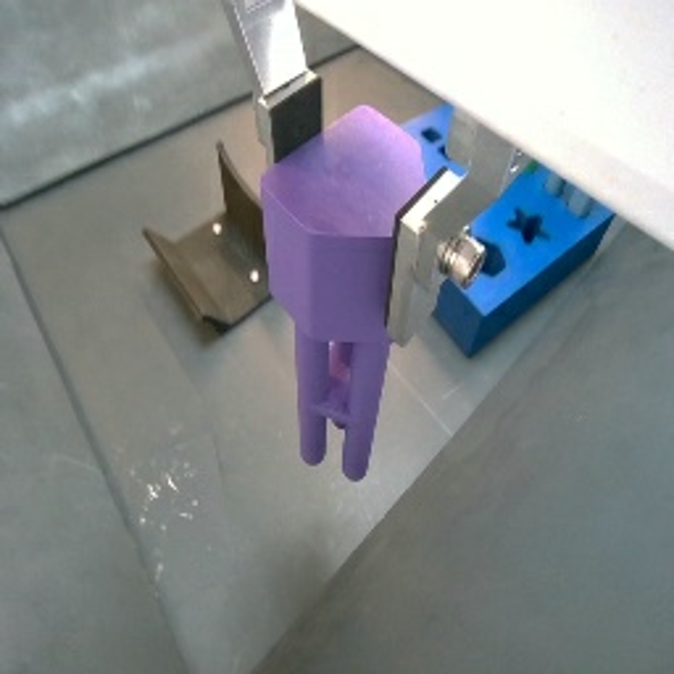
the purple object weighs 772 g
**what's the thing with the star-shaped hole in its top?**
a blue block with shaped holes

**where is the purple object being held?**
between the gripper's two fingers

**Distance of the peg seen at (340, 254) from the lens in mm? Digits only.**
131

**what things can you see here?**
a purple pronged object, gripper fingers, a blue block with holes, a dark angled bracket, grey surfaces

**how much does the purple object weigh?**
772 g

